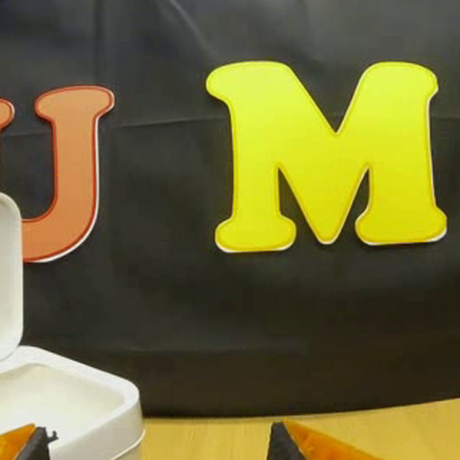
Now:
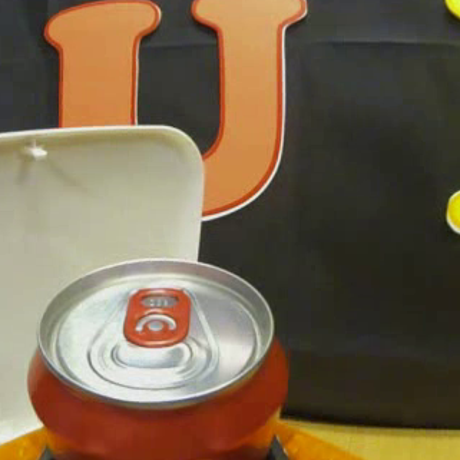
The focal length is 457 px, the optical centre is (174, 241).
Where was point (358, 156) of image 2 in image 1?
[148, 204]
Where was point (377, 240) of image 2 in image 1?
[168, 260]
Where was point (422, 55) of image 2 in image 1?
[191, 128]
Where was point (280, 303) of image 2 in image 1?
[108, 311]
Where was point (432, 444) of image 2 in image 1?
[259, 420]
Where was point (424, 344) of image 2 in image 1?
[219, 333]
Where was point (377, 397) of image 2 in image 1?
[197, 380]
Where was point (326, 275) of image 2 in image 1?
[136, 288]
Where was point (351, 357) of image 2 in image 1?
[168, 348]
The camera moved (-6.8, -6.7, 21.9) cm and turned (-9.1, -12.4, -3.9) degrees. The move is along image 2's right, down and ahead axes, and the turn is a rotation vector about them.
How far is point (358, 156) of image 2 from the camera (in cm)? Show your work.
Same point in image 1: (148, 204)
Lens distortion: too large to triangulate
Estimated depth ≈ 40.8 cm
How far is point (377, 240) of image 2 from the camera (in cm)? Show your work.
Same point in image 1: (168, 260)
Lens distortion: too large to triangulate
Estimated depth ≈ 42.4 cm
